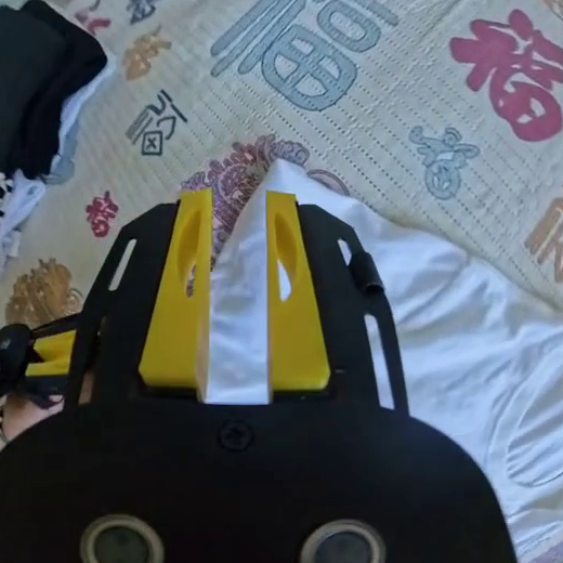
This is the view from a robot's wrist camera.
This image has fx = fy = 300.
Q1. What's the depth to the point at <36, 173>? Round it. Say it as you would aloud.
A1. twenty-seven centimetres

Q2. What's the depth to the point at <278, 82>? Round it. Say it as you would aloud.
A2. twenty-two centimetres

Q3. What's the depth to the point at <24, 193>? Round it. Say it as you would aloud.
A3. twenty-seven centimetres

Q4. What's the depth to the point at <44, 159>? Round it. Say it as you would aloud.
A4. twenty-seven centimetres

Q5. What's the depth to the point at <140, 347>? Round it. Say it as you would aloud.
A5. seven centimetres

